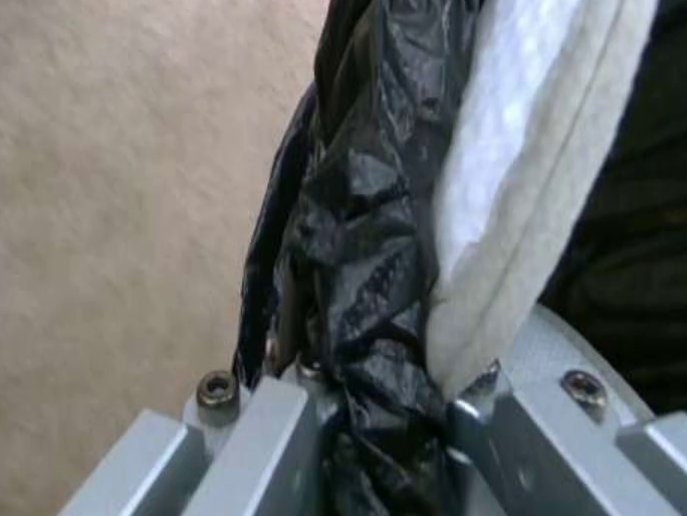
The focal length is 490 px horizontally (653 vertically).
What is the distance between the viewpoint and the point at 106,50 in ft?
1.73

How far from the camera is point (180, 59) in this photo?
56.5 cm

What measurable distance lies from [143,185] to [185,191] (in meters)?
0.04

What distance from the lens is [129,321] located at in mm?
443

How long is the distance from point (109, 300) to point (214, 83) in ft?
0.77

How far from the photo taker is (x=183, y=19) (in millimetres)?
580

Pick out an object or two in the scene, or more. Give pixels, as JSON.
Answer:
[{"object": "folded black bag liner", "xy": [370, 220]}]

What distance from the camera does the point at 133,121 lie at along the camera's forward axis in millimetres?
518

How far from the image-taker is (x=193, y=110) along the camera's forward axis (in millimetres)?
555

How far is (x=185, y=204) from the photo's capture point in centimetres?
51.4

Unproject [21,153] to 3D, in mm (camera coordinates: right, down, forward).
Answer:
(-306, -75, 452)

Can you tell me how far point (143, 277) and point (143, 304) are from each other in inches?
0.90

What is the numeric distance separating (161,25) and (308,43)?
0.614 ft

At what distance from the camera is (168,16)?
574 mm

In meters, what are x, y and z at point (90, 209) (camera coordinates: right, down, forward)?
(-0.247, -0.036, 0.470)
